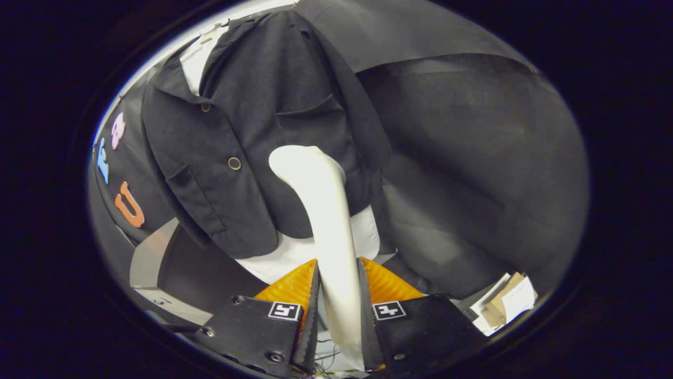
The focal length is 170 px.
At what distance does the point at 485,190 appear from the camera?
30.1 centimetres

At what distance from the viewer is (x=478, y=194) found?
33.3 centimetres

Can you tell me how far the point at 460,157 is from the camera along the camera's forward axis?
12.75 inches

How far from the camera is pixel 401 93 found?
33.6 centimetres

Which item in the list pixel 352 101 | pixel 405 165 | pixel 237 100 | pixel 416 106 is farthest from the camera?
pixel 405 165

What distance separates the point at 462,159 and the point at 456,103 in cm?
15.3

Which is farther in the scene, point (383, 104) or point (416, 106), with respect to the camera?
point (383, 104)

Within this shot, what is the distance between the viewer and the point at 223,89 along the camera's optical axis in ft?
0.57

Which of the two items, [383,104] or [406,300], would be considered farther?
[383,104]

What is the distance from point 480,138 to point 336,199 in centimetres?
34.3

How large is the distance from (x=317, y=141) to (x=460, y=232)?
1.850ft

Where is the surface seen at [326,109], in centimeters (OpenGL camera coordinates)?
(-2.6, 16.4, -26.2)

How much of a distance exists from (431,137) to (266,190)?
1.313 ft

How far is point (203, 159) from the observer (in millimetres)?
208

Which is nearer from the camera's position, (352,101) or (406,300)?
(406,300)

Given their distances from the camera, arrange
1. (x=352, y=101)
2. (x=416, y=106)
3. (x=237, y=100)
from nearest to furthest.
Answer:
(x=237, y=100), (x=352, y=101), (x=416, y=106)

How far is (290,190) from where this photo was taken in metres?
0.29

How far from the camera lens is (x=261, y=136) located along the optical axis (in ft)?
0.77

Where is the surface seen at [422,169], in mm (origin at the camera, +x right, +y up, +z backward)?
(250, 80, -476)

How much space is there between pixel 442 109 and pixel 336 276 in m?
0.40

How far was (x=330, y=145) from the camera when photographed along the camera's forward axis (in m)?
0.29

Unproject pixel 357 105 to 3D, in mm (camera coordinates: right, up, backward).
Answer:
(30, 183, -272)

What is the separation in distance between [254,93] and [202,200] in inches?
9.11
